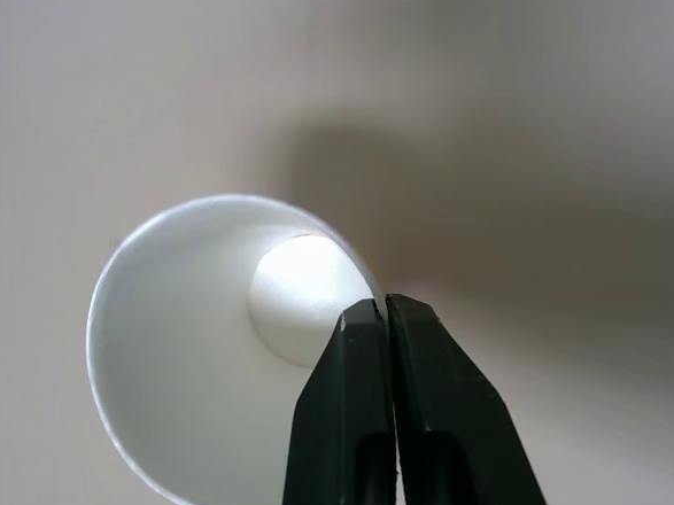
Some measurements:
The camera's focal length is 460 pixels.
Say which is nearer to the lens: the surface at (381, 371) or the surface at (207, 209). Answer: The surface at (381, 371).
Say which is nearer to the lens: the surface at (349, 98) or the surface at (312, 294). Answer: The surface at (312, 294).
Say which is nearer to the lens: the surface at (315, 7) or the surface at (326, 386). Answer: The surface at (326, 386).
